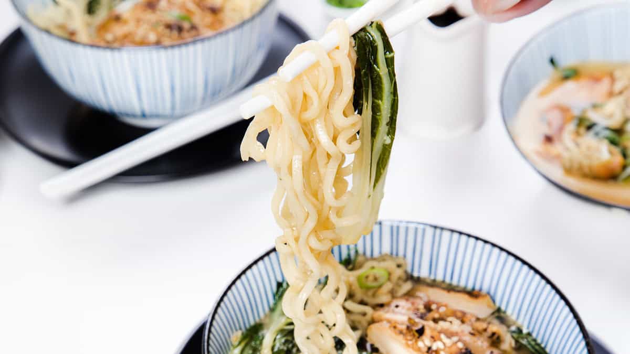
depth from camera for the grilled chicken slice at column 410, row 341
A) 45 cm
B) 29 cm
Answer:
A
